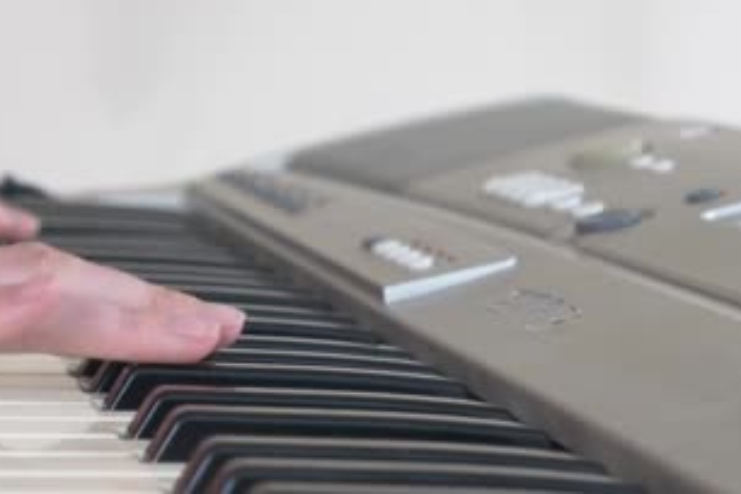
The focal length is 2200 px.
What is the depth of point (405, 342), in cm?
53.2
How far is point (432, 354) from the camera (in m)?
0.517
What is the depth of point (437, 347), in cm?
51.5
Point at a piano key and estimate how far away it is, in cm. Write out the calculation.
Pixel: (325, 424)
Endpoints: (161, 429), (548, 439)
Size in pixels = √((548 - 161)² + (439 - 429)²) = 387 px
Physical size ≈ 8.3 cm
Distance from the camera = focal length · physical size / size in pixels = 2200 · 8.3 / 387 = 47.2 cm
